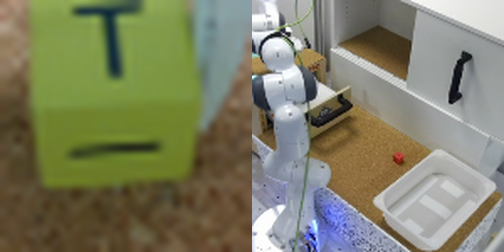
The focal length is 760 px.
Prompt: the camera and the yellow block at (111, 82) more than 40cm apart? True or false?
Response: False

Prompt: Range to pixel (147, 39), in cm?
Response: Around 16.9cm

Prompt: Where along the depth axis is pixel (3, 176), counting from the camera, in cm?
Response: Around 17.7cm

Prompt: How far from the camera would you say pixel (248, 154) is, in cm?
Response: Around 18.1cm

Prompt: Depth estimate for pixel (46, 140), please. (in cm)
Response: Around 17.4cm

